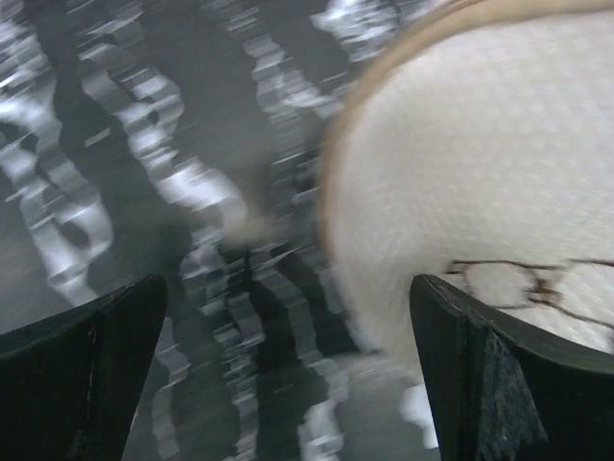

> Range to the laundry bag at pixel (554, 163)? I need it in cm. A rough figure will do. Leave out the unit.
15
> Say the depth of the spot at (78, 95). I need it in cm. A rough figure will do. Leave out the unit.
16
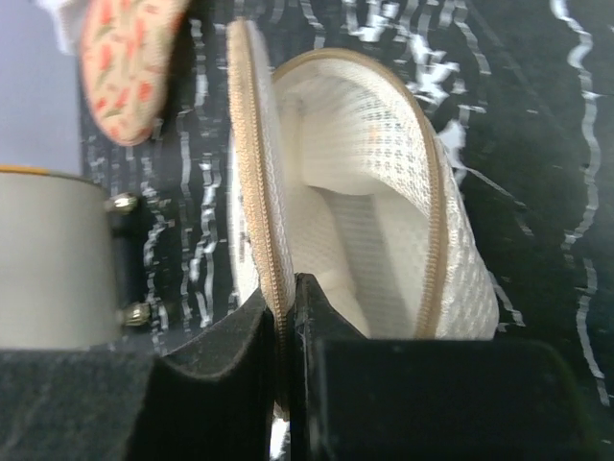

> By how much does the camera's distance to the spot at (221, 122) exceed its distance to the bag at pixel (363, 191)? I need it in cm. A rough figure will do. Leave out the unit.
15
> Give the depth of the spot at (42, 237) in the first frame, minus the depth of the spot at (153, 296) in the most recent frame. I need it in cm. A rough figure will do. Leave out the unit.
-28
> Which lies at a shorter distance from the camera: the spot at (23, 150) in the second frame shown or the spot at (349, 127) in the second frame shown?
spot at (349, 127) in the second frame shown
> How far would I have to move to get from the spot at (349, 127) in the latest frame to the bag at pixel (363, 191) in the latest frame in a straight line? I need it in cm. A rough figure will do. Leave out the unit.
3
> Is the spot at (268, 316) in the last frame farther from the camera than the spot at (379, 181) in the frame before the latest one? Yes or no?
No.
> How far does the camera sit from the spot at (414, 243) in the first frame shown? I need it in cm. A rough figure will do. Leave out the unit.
16
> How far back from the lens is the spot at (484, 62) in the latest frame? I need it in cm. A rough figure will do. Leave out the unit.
18
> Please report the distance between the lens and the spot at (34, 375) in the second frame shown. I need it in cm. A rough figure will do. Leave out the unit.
3
